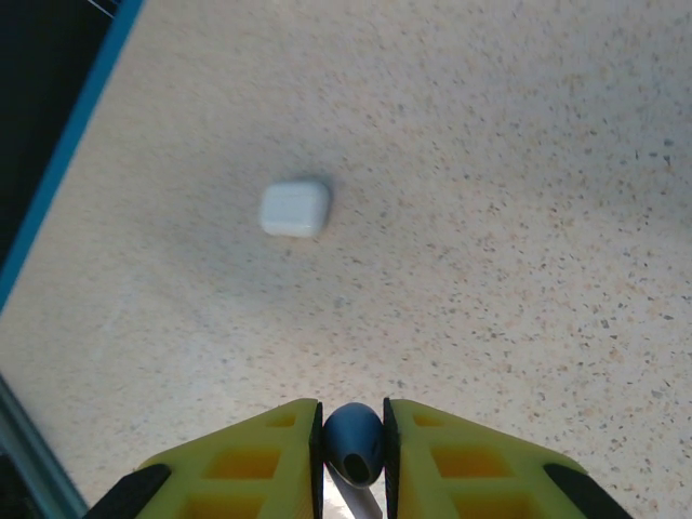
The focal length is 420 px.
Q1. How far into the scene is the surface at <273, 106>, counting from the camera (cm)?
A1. That's 38.5 cm.

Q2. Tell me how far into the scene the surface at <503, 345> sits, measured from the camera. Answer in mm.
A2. 250 mm or so.

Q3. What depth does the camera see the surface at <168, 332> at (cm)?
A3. It's about 39.0 cm away.

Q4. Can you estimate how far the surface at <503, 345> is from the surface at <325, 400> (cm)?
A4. ~12.7 cm

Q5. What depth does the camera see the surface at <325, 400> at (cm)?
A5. That's 29.8 cm.

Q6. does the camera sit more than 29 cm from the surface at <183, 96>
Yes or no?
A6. yes

